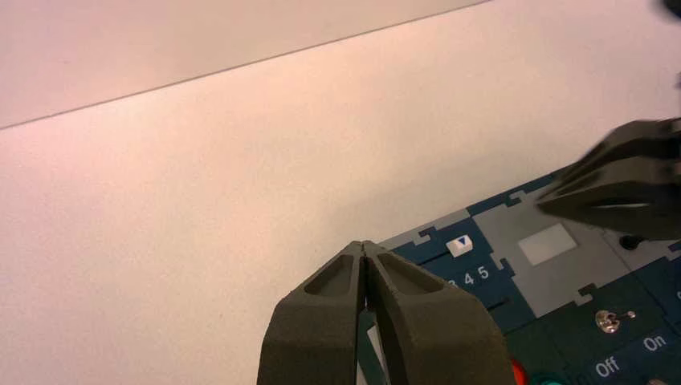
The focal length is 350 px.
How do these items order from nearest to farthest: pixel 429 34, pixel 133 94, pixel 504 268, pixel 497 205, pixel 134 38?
1. pixel 504 268
2. pixel 497 205
3. pixel 134 38
4. pixel 133 94
5. pixel 429 34

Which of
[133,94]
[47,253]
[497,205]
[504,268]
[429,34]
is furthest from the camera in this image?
[429,34]

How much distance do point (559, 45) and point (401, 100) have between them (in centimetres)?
28.9

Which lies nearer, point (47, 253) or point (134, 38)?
point (47, 253)

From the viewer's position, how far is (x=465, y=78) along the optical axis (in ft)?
1.723

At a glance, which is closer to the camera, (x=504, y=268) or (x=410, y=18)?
(x=504, y=268)

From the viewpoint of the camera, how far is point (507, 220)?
0.322 metres

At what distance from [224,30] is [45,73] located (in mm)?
239

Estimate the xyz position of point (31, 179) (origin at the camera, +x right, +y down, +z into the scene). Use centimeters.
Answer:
(-40.5, -2.1, 45.3)

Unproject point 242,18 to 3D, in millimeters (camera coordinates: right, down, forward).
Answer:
(-137, -249, 486)

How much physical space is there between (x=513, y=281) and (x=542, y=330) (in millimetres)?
42

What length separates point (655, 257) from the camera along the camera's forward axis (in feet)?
0.992

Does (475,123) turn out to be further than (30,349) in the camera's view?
Yes

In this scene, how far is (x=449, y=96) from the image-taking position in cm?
50.7

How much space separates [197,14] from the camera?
1.513 ft

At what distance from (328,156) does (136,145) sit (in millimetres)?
265

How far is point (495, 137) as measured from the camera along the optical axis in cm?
47.2

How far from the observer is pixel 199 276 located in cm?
38.8

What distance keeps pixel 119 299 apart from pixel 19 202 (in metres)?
0.205

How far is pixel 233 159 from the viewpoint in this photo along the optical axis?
46.2 centimetres

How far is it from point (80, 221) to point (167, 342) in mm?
195

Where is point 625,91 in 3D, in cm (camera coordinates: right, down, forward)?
(42.2, -15.4, 50.8)

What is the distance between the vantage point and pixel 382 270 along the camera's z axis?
104 millimetres
